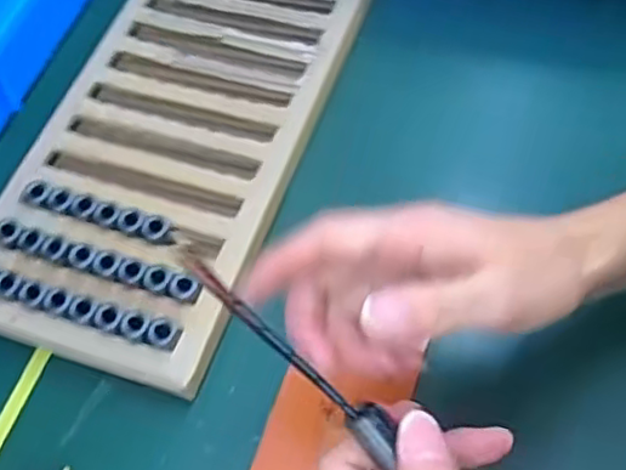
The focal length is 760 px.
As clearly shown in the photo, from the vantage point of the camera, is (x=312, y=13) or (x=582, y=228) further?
(x=312, y=13)

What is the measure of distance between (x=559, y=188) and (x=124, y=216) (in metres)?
0.352

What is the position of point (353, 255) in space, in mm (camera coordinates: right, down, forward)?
(18, 9, 339)

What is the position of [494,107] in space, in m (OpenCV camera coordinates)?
(0.141, -0.099, 0.593)

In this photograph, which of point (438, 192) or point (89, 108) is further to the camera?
point (438, 192)

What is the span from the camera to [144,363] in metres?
0.442

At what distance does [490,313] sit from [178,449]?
211 mm

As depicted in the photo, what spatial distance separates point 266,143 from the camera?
1.689 ft

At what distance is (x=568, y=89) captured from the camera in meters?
0.567

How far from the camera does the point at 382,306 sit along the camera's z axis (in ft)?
0.981

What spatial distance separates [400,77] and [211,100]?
6.09 inches

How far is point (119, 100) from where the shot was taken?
0.540 metres

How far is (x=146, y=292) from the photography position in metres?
0.462

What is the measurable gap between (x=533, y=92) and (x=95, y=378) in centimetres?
37.5

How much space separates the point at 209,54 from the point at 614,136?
31.4cm

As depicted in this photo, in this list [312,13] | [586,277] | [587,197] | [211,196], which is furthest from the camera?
[587,197]

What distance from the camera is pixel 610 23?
0.578 meters

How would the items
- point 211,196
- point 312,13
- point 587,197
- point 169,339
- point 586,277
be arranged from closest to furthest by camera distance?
point 586,277, point 169,339, point 211,196, point 312,13, point 587,197

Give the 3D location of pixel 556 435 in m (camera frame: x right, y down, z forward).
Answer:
(0.140, 0.115, 0.448)

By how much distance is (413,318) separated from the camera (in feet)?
0.983

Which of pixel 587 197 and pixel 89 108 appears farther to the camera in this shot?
pixel 587 197

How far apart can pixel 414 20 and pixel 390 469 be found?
0.377 metres

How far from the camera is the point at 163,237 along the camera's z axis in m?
0.475
